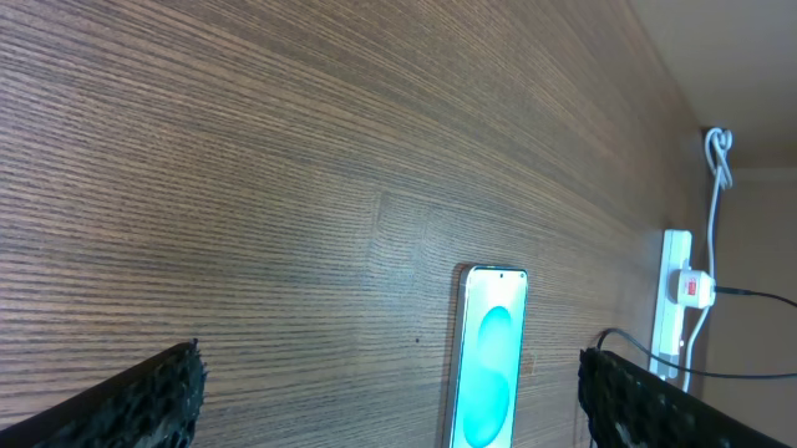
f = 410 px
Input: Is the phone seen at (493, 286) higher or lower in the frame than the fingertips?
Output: higher
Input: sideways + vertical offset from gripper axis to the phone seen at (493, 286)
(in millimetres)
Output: right: 62 and down: 80
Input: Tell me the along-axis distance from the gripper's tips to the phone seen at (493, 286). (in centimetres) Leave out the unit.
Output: 14.9
